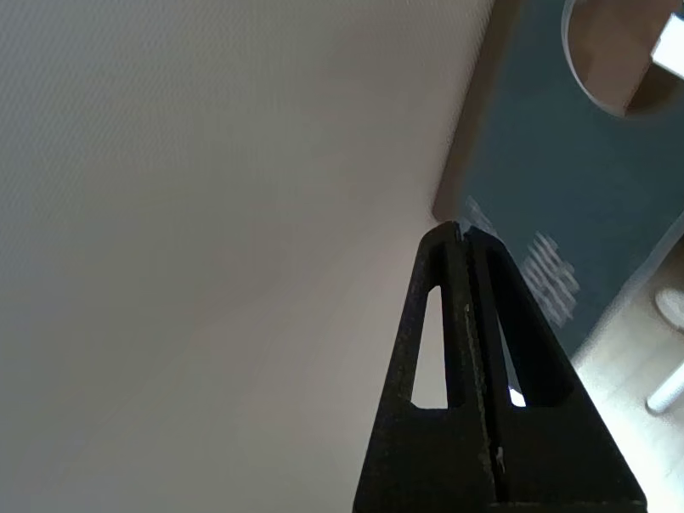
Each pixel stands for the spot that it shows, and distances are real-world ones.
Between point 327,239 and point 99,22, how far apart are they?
0.13 m

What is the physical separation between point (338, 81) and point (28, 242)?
4.69 inches

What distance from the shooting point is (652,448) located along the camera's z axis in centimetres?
112.8

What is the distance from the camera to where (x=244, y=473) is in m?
0.40

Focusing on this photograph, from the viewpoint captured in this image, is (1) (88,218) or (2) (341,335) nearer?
(1) (88,218)

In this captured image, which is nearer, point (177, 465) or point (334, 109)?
point (334, 109)

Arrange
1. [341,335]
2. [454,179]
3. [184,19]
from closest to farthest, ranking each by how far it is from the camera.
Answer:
1. [184,19]
2. [454,179]
3. [341,335]

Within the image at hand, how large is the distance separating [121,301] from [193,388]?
0.270 ft

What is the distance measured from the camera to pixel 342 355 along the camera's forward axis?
13.29 inches

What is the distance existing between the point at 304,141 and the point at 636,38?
138mm

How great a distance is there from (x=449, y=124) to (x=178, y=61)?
0.11 meters

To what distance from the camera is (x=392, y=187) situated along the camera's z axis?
0.820 feet

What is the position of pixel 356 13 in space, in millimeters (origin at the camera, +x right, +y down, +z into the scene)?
(5, -80, 185)

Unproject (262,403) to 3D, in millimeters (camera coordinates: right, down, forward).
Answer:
(-46, 89, 339)

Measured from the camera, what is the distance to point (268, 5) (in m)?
0.17

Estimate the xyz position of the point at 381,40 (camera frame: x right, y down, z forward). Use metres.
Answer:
(0.014, -0.076, 0.195)

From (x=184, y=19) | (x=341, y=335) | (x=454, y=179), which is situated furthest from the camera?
(x=341, y=335)

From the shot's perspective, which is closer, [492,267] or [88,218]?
[492,267]

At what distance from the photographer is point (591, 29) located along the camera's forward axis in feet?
0.64

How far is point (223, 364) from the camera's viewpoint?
29.6cm

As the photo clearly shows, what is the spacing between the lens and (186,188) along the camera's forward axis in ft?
0.69

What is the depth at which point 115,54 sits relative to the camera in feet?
0.55

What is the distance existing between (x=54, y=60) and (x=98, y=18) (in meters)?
0.02
